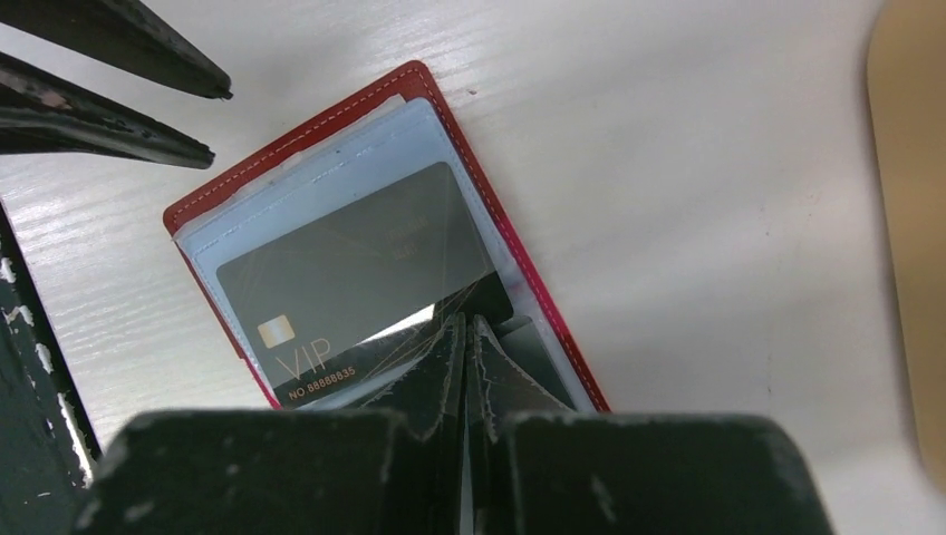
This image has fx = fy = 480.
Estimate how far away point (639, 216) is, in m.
0.16
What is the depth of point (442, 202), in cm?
15.1
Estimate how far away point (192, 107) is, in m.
0.16
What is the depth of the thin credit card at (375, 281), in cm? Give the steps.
True size: about 8.5 cm
Opposite edges: (249, 342), (477, 233)
Size in pixels = sqrt((477 - 249)^2 + (342 - 233)^2) = 253 px
Depth = focal length * true size / size in pixels = 480 * 8.5 / 253 = 16.1 cm
